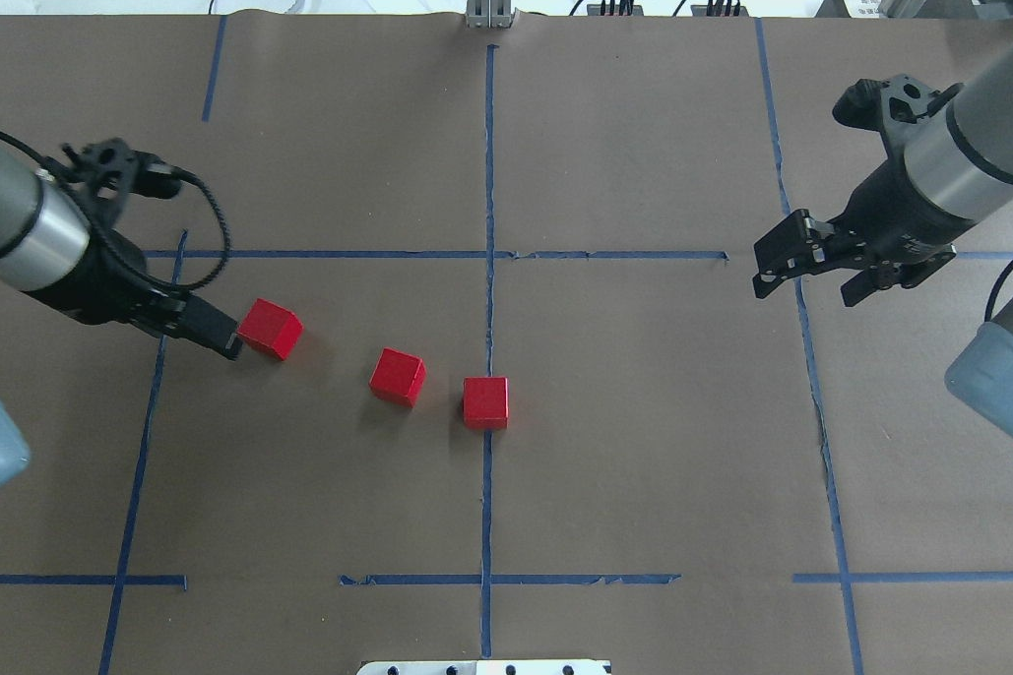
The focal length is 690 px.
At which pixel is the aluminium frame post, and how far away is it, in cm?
(487, 5), 99.0 cm
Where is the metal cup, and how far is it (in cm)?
(899, 0), 107.8 cm
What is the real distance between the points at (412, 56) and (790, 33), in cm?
56.4
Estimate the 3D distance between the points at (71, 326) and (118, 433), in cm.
15.8
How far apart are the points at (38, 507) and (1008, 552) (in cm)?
109.4
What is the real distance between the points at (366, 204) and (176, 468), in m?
0.405
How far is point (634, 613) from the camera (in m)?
0.745
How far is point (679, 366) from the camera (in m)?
0.847
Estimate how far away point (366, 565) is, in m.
0.760
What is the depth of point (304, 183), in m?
0.933
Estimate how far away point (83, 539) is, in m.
0.764
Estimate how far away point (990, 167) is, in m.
0.424
